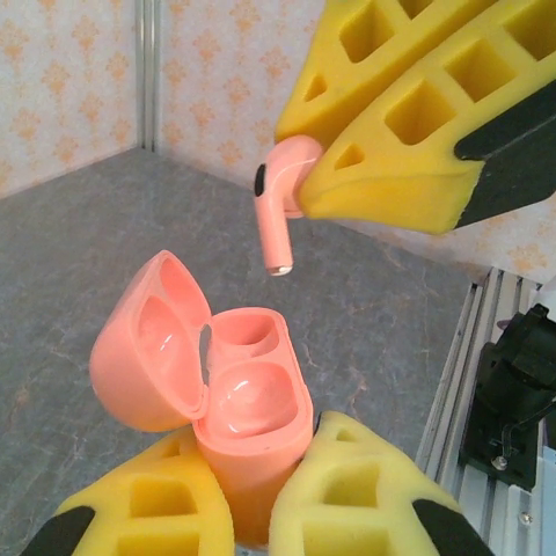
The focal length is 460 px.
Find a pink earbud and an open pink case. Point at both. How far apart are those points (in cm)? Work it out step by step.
Pink earbud: pixel (278, 214), depth: about 10.1 cm
Open pink case: pixel (246, 400), depth: about 8.6 cm
Gap in the image plane: about 3.8 cm
Depth gap = 10.1 - 8.6 = 1.5 cm
Straight-line distance = sqrt(gap in the image plane^2 + depth gap^2) = sqrt(3.8^2 + 1.5^2) = 4.1 cm
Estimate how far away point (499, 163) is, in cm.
8.4
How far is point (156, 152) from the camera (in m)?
0.994
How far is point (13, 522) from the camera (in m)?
0.356
